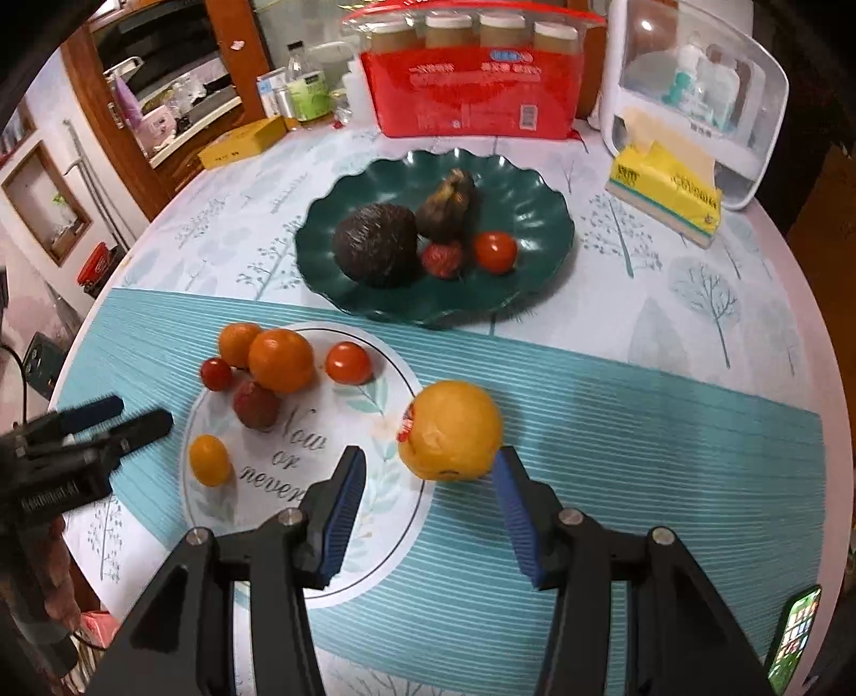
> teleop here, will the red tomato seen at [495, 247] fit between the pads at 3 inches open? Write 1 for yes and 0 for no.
1
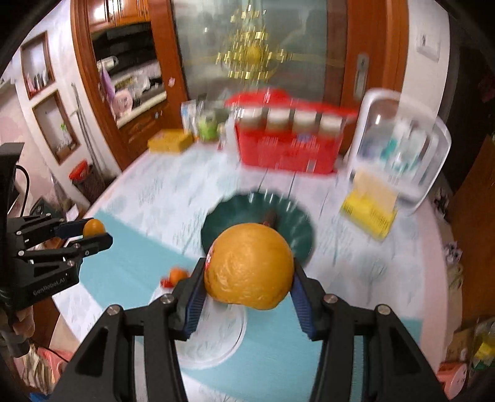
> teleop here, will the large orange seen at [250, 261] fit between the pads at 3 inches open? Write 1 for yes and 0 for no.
1
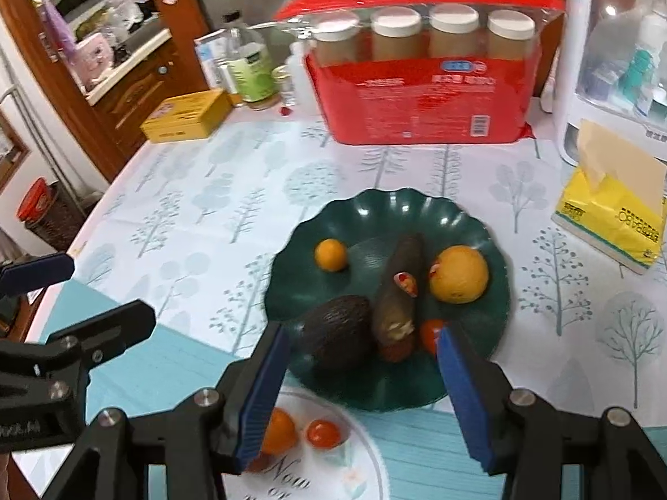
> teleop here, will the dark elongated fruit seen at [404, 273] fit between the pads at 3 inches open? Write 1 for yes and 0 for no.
1
